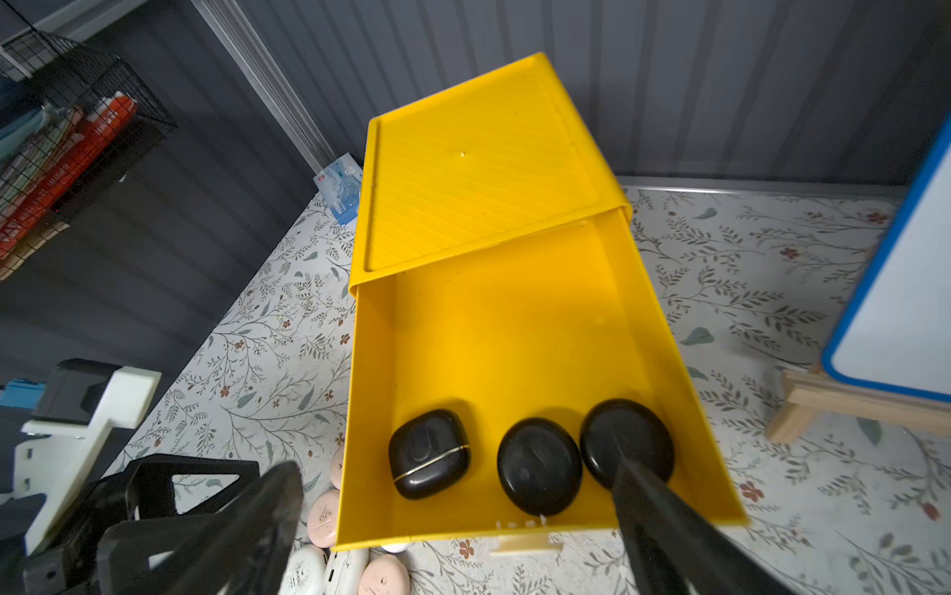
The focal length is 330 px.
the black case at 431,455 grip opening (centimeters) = 5.1
